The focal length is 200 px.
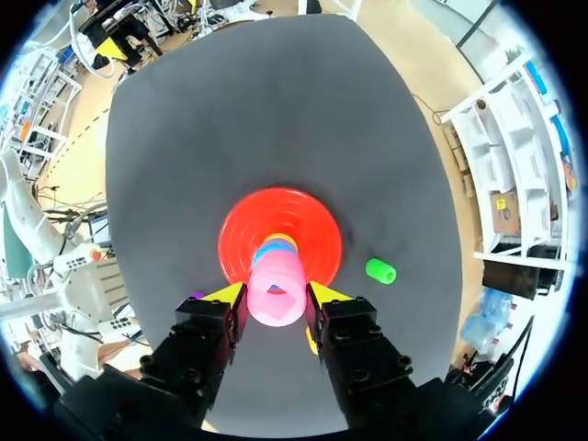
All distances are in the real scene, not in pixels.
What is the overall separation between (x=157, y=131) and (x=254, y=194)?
0.239 metres

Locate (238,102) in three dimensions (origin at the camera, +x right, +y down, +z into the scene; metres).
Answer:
(-0.075, -0.189, 0.281)

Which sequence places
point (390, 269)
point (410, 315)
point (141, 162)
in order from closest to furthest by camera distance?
point (390, 269) < point (410, 315) < point (141, 162)

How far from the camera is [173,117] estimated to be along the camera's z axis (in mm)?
285

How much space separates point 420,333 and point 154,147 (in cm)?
61.6

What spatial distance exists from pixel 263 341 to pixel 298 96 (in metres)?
0.406

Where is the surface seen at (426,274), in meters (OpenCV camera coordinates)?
(0.251, 0.104, 0.261)

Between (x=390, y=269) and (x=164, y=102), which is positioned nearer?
(x=390, y=269)

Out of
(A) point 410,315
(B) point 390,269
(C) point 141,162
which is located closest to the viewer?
(B) point 390,269

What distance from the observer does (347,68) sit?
27.7cm

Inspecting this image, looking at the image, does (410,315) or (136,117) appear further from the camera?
(136,117)

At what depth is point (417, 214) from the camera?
0.266 meters

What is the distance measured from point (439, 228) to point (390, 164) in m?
0.148

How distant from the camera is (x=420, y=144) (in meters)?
0.269

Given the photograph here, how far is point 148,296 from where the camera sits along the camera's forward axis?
0.275 metres

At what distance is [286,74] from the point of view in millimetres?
280

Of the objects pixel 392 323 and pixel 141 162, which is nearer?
pixel 392 323

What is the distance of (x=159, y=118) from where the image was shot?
0.287 metres

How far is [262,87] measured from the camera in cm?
28.1

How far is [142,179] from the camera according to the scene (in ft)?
0.929

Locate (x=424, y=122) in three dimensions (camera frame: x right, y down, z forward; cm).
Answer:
(27.3, -17.8, 26.9)

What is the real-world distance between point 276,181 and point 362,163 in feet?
0.440

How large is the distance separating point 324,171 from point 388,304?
0.240 m
